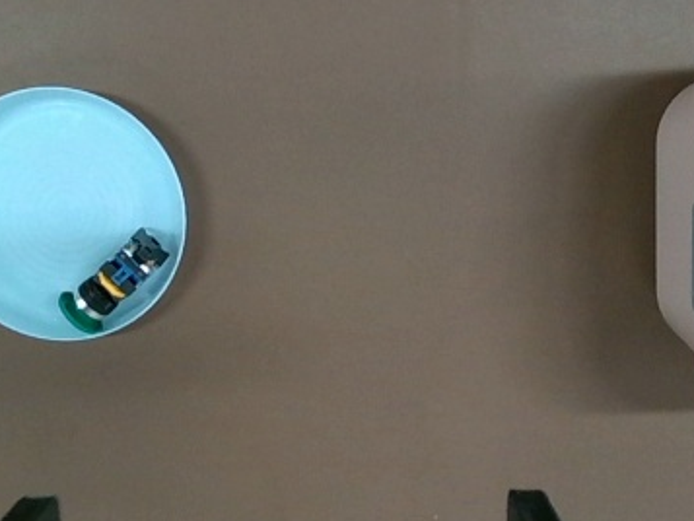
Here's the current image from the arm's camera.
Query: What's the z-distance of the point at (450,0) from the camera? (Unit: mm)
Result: 521
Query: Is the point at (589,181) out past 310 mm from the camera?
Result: yes
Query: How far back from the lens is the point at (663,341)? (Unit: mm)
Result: 574
